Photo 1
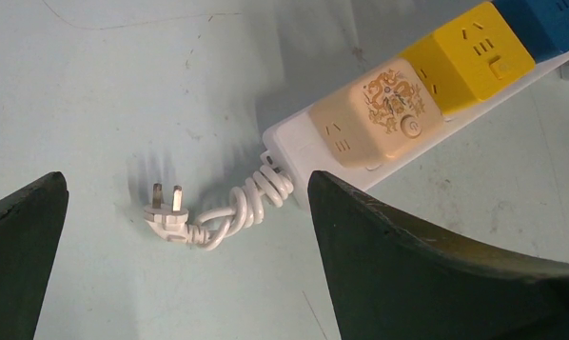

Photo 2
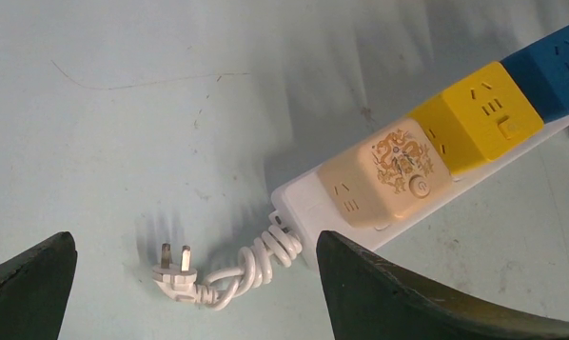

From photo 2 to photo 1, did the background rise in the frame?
yes
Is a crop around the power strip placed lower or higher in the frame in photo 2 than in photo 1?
lower
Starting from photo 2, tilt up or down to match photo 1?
down
